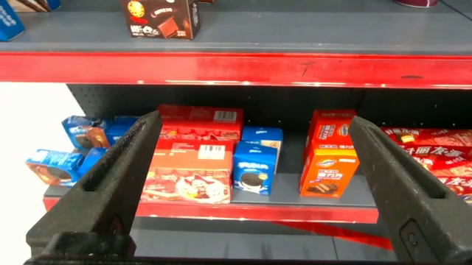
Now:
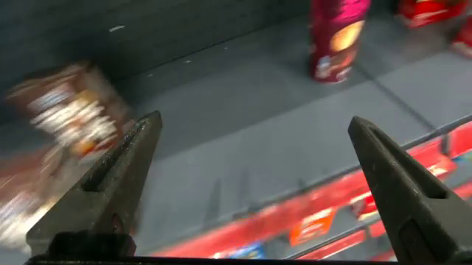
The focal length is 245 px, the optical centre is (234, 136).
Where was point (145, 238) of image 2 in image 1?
[205, 39]
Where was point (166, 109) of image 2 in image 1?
out of view
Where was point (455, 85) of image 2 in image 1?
out of view
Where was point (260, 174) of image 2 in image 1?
[323, 34]
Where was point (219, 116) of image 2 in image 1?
[296, 2]
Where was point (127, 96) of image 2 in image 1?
out of view
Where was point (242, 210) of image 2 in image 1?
[298, 45]
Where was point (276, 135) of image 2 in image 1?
[347, 21]
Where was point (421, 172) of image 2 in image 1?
on the gripper
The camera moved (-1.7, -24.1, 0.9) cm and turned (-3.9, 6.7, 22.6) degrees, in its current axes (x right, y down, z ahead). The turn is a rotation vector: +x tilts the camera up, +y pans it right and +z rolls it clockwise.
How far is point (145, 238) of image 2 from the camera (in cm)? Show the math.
Same point in image 1: (205, 39)
Lens distortion: small
Corrected for the turn = (205, 39) rotated by (3.9, -6.7, -22.6) degrees = (134, 42)
Disparity in y = 42 − 238 = -196 px
Pixels from centre = 42 − 136 = -94 px
Depth = (focal length × move down − pixels from centre × move ahead) ÷ disparity = (245 × (-24.1) − (-94) × 0.9) ÷ (-196) = (-5904.5 − (-84.6)) ÷ (-196) = -5819.9 ÷ (-196) = 29.7 cm
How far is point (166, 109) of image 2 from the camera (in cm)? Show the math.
Same point in image 1: out of view, so can't triangulate
Depth ≈ 42.2 cm
